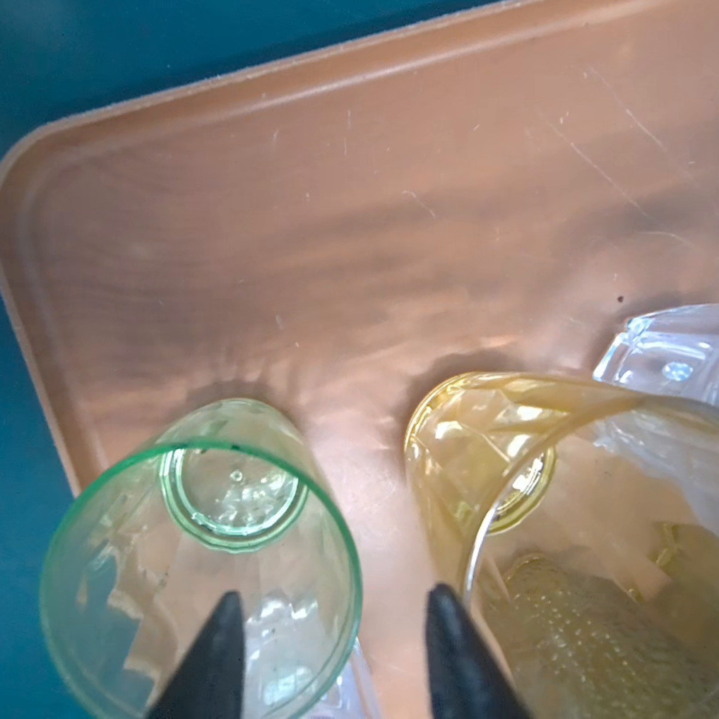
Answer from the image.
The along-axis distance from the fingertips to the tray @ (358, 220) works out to 5 inches.
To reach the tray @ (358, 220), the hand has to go right.
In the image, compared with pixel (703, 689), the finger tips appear higher.
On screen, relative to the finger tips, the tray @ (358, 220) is higher.
